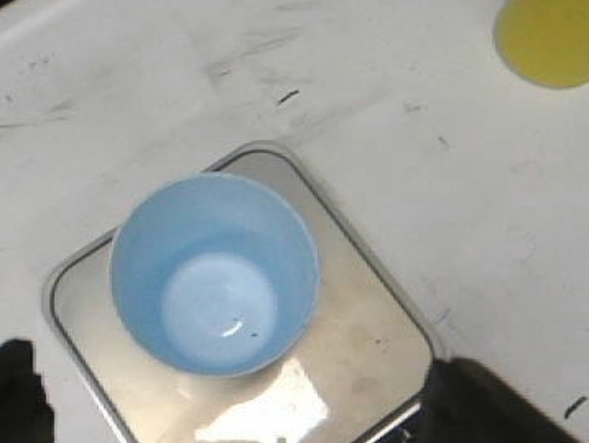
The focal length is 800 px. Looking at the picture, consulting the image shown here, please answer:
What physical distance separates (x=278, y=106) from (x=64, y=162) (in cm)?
11.9

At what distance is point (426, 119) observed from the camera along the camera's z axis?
44.4cm

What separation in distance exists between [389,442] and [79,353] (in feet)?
0.476

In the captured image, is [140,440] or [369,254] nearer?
[140,440]

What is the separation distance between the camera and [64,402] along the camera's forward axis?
1.260 feet

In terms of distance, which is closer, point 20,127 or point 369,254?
point 369,254

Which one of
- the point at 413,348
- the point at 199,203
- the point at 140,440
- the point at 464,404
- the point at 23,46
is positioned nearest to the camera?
the point at 464,404

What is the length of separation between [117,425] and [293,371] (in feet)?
0.265

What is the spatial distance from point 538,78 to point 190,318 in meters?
0.233

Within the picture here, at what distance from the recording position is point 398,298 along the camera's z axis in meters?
0.375

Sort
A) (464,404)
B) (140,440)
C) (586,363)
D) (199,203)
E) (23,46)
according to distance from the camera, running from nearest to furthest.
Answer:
1. (464,404)
2. (199,203)
3. (140,440)
4. (586,363)
5. (23,46)

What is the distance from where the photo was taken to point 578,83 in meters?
0.452

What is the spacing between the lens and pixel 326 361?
36.3 centimetres

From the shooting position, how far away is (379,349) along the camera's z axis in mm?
367

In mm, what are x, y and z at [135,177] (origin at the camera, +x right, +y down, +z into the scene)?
(-84, -23, 421)

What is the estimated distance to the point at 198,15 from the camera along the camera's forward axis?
453 millimetres

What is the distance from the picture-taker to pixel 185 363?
34.5cm

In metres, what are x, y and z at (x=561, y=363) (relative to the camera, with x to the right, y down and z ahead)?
(0.132, 0.070, 0.409)

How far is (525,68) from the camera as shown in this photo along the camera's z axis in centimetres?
44.6

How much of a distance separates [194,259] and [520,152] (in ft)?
0.631

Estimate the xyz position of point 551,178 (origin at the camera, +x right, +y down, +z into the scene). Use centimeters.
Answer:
(13.6, -2.3, 43.9)

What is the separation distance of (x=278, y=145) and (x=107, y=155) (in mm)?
97
